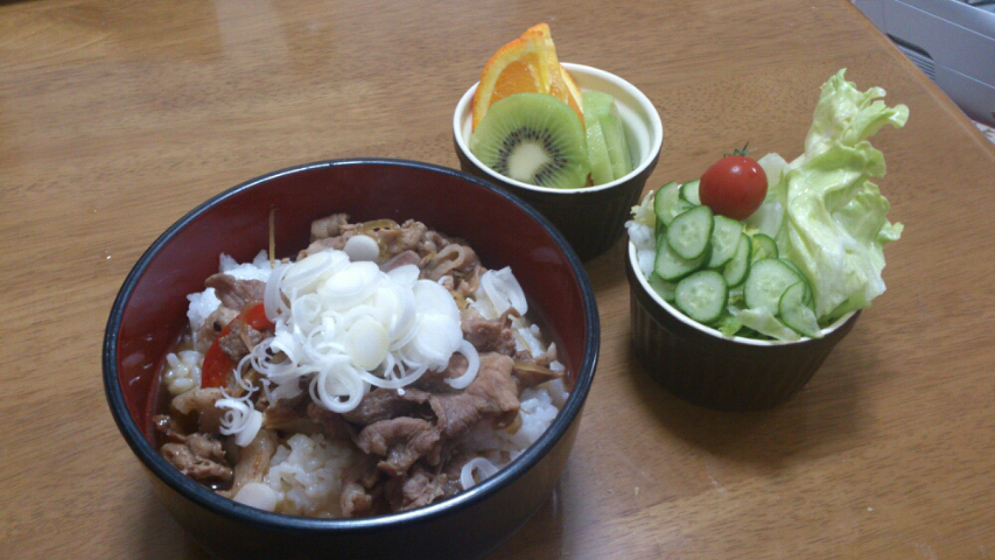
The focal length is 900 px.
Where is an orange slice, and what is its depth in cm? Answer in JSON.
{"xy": [525, 72], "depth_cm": 39.0}
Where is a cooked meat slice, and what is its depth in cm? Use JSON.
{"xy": [480, 398], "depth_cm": 27.6}
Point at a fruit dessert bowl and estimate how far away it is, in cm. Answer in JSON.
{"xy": [581, 203], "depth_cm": 35.6}
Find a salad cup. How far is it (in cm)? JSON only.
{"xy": [719, 354], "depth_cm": 31.7}
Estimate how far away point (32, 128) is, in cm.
42.3
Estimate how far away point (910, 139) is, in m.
0.428
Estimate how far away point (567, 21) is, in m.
0.503
